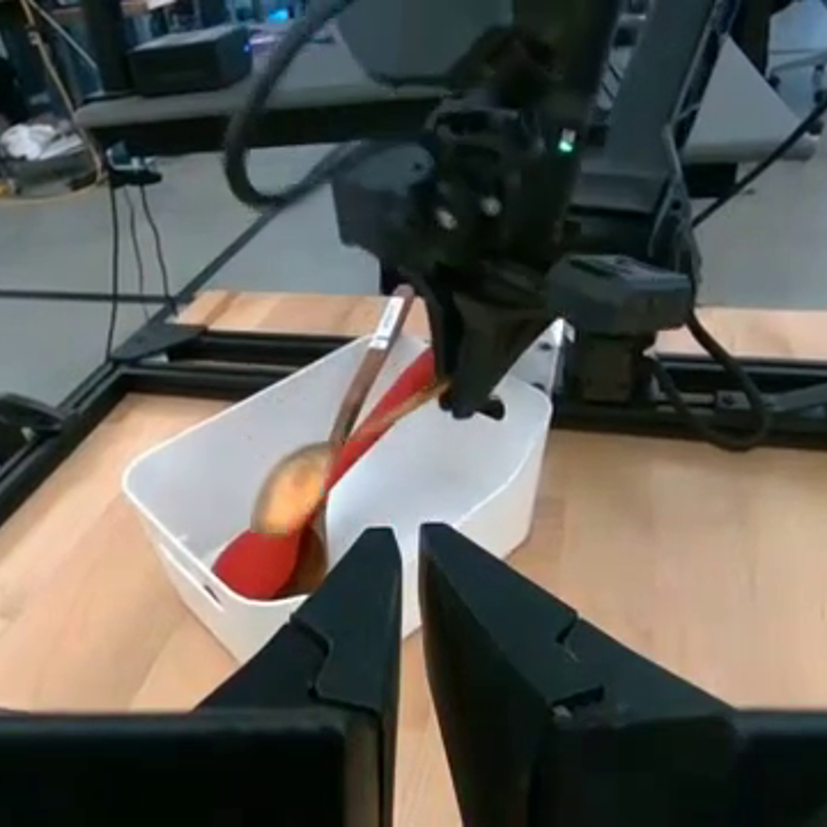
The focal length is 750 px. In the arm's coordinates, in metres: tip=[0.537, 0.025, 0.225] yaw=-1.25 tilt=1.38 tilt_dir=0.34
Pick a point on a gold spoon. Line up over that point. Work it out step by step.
Gold spoon: at (336, 449)
Going straight down, the gripper lands: below the image
Gap right in the image ≈ -0.023 m
Gap up in the image ≈ 0.261 m
Image right, in the arm's axes = (cos(yaw), sin(yaw)) = (cos(-1.25), sin(-1.25)) = (0.315, -0.949)
Image up, in the arm's axes = (-sin(yaw), cos(yaw)) = (0.949, 0.315)
Move = gap right · image right + gap up · image up = -0.023 · (0.315, -0.949) + 0.261 · (0.949, 0.315) = (0.240, 0.104) m
New position = tip + move = (0.537, 0.025) + (0.240, 0.104) = (0.777, 0.129) m
Distance to move = √(0.240² + 0.104²) = 0.262 m
Lined up before moving (within 0.02 m)? 0.262 ≥ 0.02, so no
